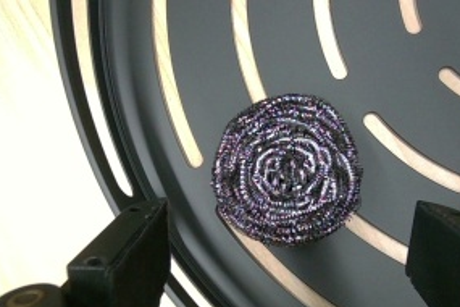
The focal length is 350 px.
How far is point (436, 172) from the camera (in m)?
0.16
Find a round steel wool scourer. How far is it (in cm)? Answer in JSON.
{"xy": [286, 168], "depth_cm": 12.8}
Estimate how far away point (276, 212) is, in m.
0.13
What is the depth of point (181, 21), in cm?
17.4
